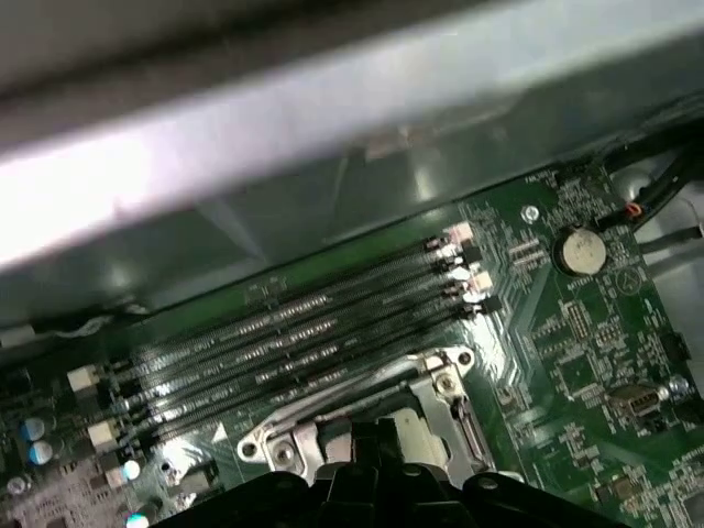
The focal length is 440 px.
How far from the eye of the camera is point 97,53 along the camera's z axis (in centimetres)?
3.0

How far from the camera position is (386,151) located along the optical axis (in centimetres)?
7.9

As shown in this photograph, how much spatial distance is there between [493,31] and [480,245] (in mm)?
161

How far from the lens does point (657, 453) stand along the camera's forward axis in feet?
0.62

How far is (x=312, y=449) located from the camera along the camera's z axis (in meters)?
0.17

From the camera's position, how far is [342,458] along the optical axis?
0.17 m

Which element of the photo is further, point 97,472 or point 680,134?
point 680,134

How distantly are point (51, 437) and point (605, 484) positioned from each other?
22.4cm

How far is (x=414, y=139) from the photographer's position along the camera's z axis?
0.255ft

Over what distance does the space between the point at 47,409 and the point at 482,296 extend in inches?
6.80

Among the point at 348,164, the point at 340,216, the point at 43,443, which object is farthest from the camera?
the point at 43,443

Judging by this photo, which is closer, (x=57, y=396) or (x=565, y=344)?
(x=57, y=396)

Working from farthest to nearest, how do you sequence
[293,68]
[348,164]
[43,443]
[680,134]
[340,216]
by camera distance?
[680,134]
[43,443]
[340,216]
[348,164]
[293,68]

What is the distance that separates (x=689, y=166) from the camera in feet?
0.68

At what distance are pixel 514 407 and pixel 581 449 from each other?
0.04 meters

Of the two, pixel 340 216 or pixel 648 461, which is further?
pixel 648 461

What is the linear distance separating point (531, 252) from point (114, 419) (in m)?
0.18

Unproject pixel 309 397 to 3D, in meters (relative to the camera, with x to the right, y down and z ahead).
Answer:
(-0.016, 0.051, 0.174)

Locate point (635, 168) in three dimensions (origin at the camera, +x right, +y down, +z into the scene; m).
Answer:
(0.143, -0.050, 0.217)

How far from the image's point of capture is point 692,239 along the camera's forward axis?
21.6 centimetres

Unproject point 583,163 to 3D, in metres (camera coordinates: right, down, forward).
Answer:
(0.106, -0.048, 0.197)

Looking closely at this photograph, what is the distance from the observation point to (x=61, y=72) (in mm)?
29

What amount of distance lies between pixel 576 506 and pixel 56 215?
0.11 m
